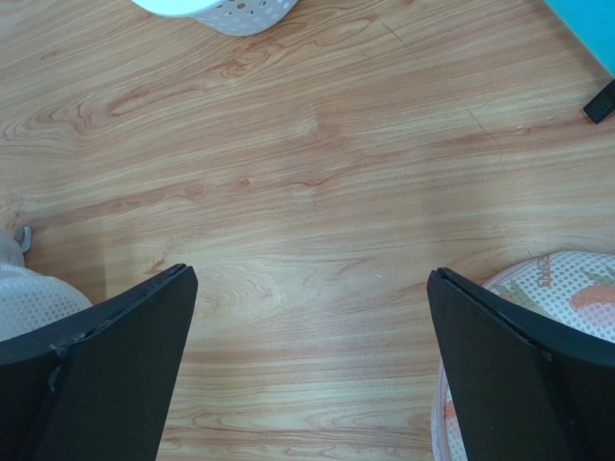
Operator: Which side would I find the patterned pouch at (606, 304) on relative to my fingers, left or right? Tell me briefly.
Robot: Right, that's it.
